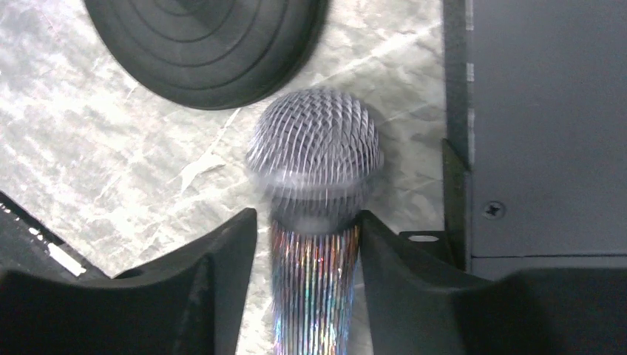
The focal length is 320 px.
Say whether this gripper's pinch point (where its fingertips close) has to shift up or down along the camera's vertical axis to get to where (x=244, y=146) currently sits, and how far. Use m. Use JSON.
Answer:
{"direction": "up", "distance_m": 0.034}

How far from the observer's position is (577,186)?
0.081m

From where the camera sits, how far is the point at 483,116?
8.1 cm

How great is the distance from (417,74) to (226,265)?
0.352 ft

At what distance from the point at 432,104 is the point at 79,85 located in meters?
0.186

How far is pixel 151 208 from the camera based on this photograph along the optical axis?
19.4 cm

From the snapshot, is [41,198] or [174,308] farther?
[41,198]

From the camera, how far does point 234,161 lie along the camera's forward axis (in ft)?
0.558

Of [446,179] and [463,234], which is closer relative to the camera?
[463,234]

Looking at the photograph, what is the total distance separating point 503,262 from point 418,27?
9.5 cm

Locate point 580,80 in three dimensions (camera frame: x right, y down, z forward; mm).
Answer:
(61, -22, 74)

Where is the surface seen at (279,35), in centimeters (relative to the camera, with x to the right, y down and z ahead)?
(-1.6, -5.7, 12.9)

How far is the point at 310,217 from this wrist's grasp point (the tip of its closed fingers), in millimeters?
27

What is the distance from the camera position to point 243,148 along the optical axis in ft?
0.545

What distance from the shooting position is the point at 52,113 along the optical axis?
0.186 meters

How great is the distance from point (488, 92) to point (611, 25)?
27 millimetres

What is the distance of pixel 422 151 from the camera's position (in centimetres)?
14.7

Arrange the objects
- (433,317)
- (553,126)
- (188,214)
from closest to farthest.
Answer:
1. (433,317)
2. (553,126)
3. (188,214)

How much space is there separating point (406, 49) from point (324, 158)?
0.200ft

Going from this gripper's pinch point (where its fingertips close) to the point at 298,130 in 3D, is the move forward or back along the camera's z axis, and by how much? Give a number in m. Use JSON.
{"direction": "back", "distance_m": 0.030}

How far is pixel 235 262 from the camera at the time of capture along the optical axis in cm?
11.3

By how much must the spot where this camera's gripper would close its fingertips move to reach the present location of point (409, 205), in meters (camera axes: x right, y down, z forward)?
(0.050, -0.004, 0.008)

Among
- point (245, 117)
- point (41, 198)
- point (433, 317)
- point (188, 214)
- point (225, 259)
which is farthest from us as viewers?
point (41, 198)

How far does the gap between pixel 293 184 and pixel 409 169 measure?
6.2 centimetres

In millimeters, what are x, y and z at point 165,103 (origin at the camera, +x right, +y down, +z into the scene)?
(-80, -38, 167)

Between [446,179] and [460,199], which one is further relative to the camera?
[446,179]

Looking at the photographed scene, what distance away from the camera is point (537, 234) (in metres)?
0.087
